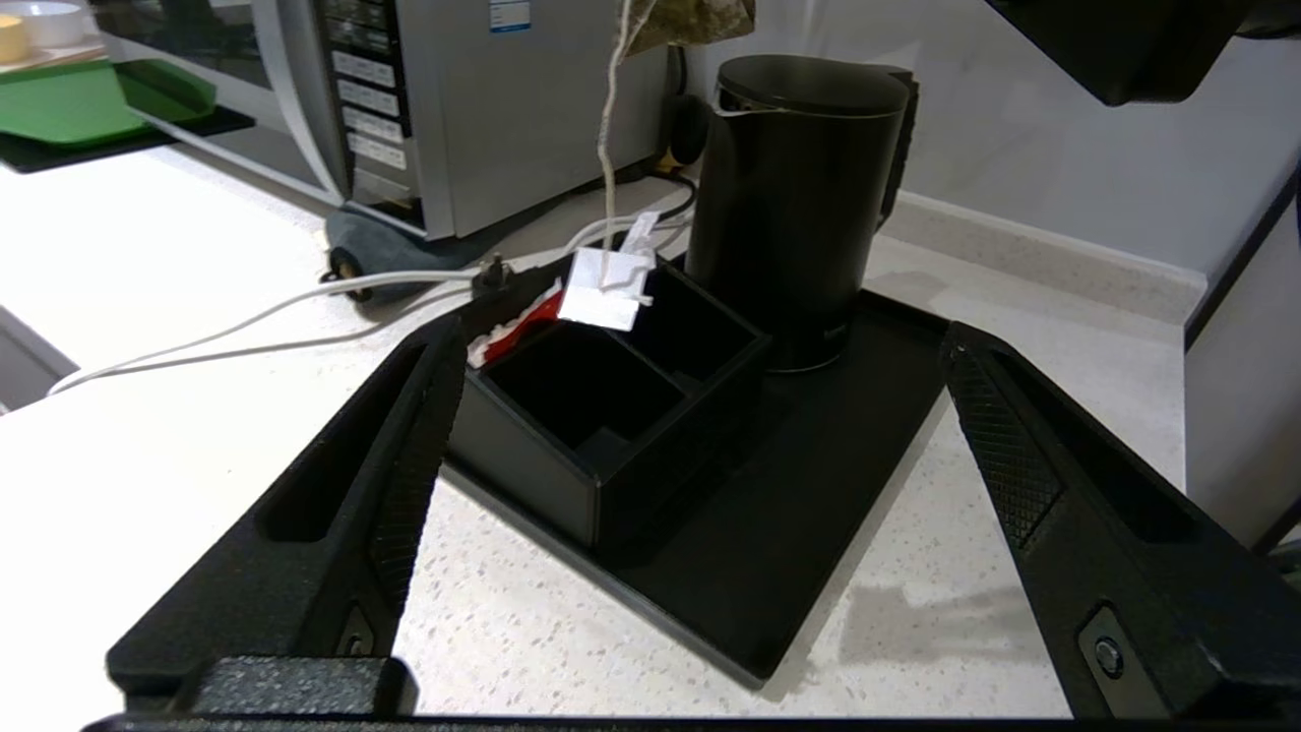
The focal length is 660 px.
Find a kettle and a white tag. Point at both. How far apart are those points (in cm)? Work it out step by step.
Kettle: pixel (810, 128), depth ≈ 37.3 cm
White tag: pixel (603, 303), depth ≈ 36.0 cm
Gap across the image ≈ 15.5 cm
Depth gap = 37.3 − 36.0 = 1.3 cm
Total distance = √(gap across the image² + depth gap²) = √(15.5² + 1.3²) = 15.6 cm
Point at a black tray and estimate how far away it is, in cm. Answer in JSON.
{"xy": [725, 567], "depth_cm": 32.4}
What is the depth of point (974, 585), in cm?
33.6
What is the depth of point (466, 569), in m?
0.32
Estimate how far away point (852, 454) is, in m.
0.40
